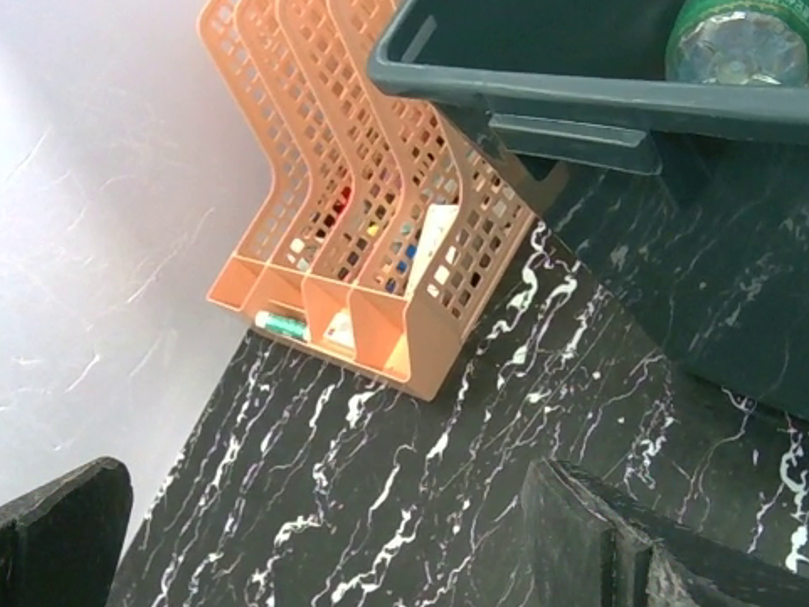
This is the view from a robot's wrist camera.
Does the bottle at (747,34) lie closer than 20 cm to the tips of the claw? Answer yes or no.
no
